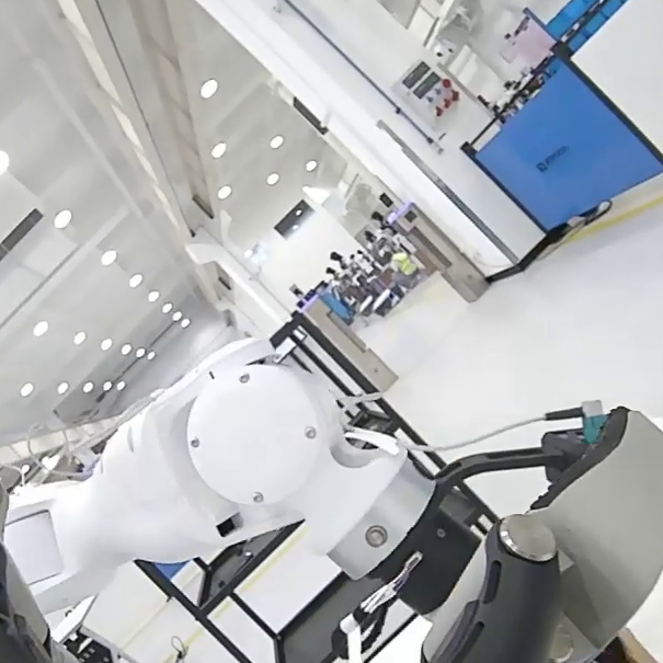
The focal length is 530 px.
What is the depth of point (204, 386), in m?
0.29
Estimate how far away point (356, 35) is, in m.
3.66
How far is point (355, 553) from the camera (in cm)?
28.5
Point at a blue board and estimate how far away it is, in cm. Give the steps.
Pixel: (563, 156)
Edge pixels: (519, 110), (607, 199)
Size in pixels = √((607 − 519)² + (199 − 110)²) = 125 px
Real size ≈ 83.1 cm
Distance from the camera = focal length × real size / size in pixels = 530 × 83.1 / 125 = 352.3 cm
